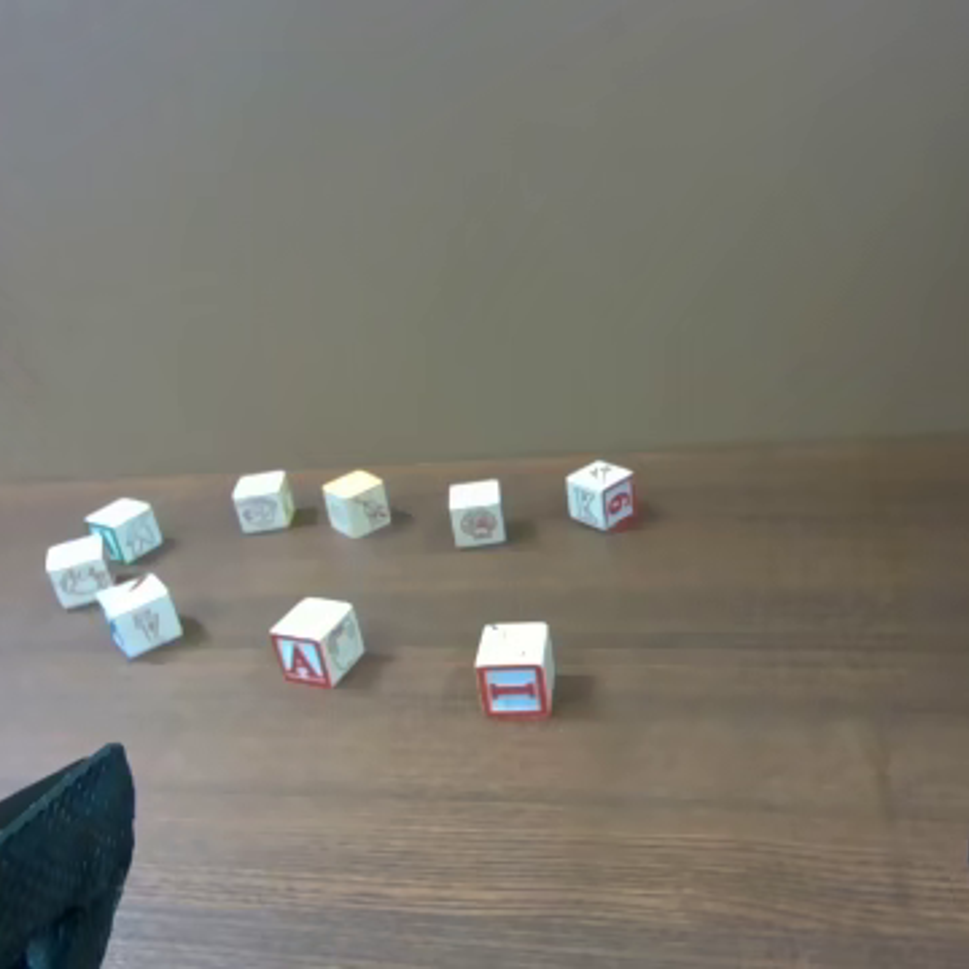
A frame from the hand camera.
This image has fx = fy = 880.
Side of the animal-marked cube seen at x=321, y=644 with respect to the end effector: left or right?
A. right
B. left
B.
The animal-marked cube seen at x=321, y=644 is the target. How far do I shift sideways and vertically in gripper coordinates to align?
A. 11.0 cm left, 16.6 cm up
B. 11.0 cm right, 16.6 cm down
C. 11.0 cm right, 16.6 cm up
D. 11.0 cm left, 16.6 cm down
D.
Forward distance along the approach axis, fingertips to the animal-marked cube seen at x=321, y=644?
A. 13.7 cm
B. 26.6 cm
B.
